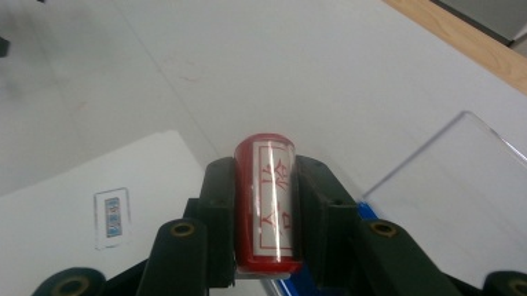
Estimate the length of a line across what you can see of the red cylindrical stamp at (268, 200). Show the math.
True size ≈ 4.3 cm
Opposite edges: (268, 134), (268, 273)
Apparent size = 273 - 134 = 139 px
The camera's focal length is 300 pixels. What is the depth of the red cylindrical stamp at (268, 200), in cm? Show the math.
Depth = focal length * true size / apparent size = 300 * 4.3 / 139 = 9.3 cm
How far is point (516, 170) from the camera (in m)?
0.248
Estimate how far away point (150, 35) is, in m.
0.325
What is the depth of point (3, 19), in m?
0.325
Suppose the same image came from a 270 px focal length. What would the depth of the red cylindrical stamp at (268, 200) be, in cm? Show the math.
Depth = focal length * true size / apparent size = 270 * 4.3 / 139 = 8.4 cm
